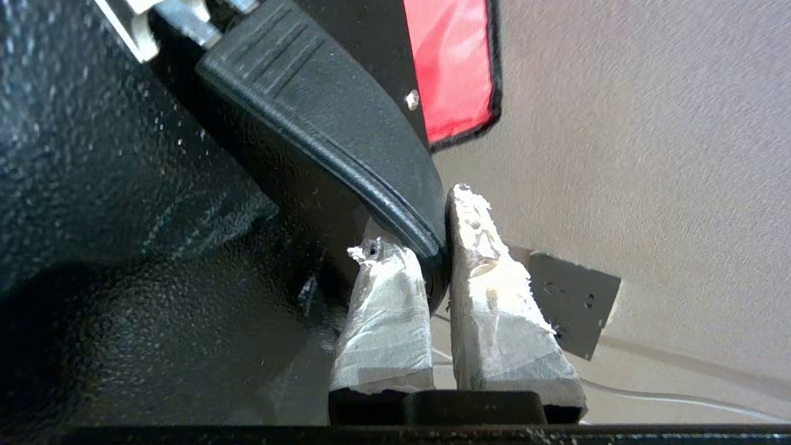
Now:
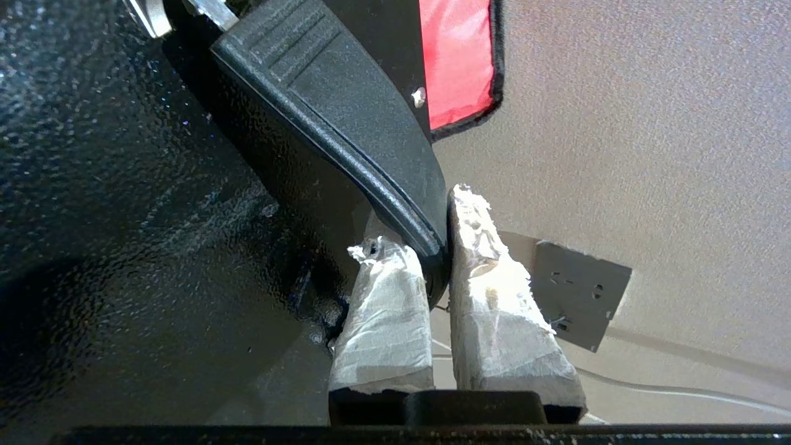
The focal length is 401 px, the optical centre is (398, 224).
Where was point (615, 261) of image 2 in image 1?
[604, 271]
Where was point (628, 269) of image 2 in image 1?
[617, 279]
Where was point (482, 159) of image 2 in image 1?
[477, 173]
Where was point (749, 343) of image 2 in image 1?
[734, 351]
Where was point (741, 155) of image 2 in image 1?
[717, 171]
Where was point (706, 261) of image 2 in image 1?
[690, 270]
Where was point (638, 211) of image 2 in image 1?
[624, 223]
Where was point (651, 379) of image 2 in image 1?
[643, 386]
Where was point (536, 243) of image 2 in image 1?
[529, 254]
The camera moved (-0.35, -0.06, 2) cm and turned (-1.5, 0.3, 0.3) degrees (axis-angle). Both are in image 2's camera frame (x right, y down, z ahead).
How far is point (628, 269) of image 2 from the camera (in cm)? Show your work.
In image 1: (617, 279)
Lens distortion: small
With the camera's turn undone = (617, 279) rotated by (1.5, -0.3, -0.3) degrees = (614, 267)
Shift in x = 614 - 628 = -14 px
Pixels from centre = 614 - 398 = 216 px
Depth = (focal length * move right - pixels from centre * move ahead) / shift = (401 * (-0.35) - 216 * 2) / (-14) = (-140.35 - 432) / (-14) = -572.35 / (-14) = 40.9 cm
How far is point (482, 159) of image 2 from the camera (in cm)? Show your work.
In image 1: (477, 173)
Lens distortion: small
With the camera's turn undone = (477, 173) rotated by (1.5, -0.3, -0.3) degrees = (475, 162)
Shift in x = 475 - 482 = -7 px, too small to triangulate
Estimated depth ~ 39.8 cm
